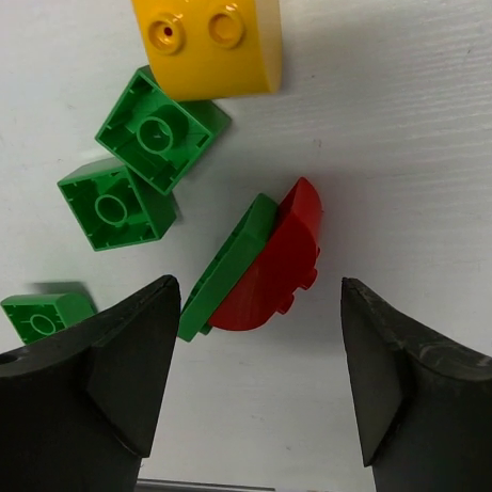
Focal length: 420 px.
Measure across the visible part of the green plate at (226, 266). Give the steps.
Physical size ≈ 7.0 cm
Opposite edges: (181, 339), (273, 200)
Size in the image = √((273 − 181)² + (339 − 200)²) = 167 px
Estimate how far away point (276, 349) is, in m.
0.217
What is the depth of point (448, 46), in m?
0.134
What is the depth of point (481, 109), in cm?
14.1
